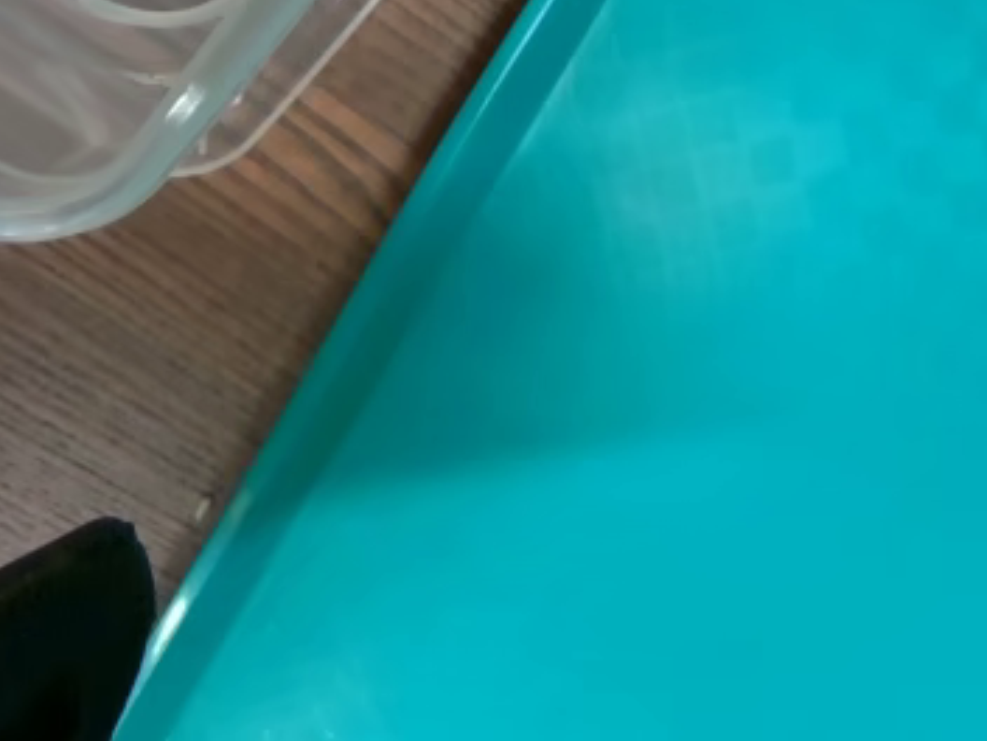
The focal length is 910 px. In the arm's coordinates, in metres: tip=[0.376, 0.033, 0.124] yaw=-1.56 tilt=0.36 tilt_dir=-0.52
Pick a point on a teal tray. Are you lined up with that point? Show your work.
Teal tray: at (909, 265)
Going straight down, the gripper lands at: (481, 313)
Offset right in the image ≈ 0.111 m
Offset up in the image ≈ 0.010 m
Image right, in the arm's axes = (cos(yaw), sin(yaw)) = (cos(-1.56), sin(-1.56)) = (0.011, -1.000)
Image up, in the arm's axes = (-sin(yaw), cos(yaw)) = (1.000, 0.011)
Move = offset right × image right + offset up × image up = 0.111 × (0.011, -1.000) + 0.010 × (1.000, 0.011) = (0.011, -0.111) m
Target = tip + move = (0.376, 0.033) + (0.011, -0.111) = (0.387, -0.078) m
Length of the move = √(0.011² + (-0.111)²) = 0.112 m
Lined up (within 0.02 m)? 0.112 ≥ 0.02, so no
